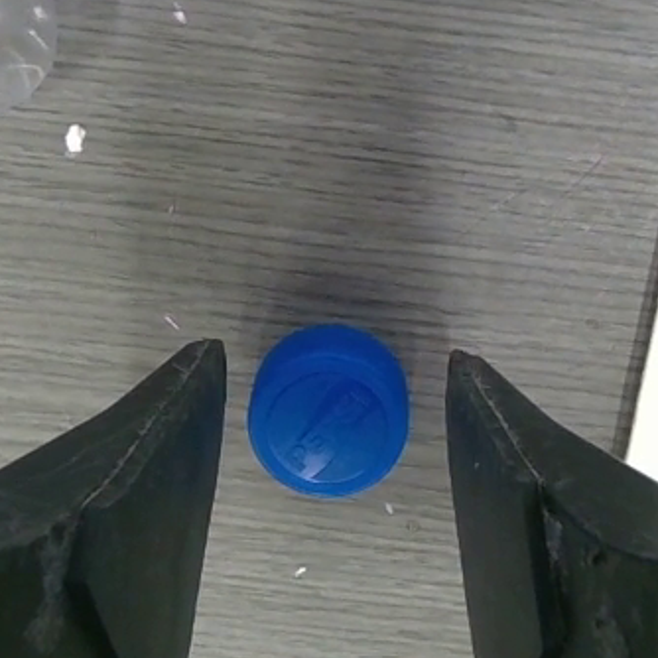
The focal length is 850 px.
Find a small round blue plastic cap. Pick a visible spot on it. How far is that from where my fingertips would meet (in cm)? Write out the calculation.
Where the fingertips would meet: at (329, 373), depth ≈ 14.9 cm
Small round blue plastic cap: at (328, 393), depth ≈ 14.1 cm
Forward = object depth − fingertip depth = 14.1 − 14.9 = -0.8 cm
Right of the fingertips ≈ 0.0 cm
Down from the fingertips ≈ 0.2 cm
Straight-line distance = √(forward² + right² + down²) = √((-0.8)² + 0.0² + 0.2²) = 0.8 cm
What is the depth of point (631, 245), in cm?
15.6
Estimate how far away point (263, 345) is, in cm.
16.3
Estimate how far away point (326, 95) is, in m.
0.15
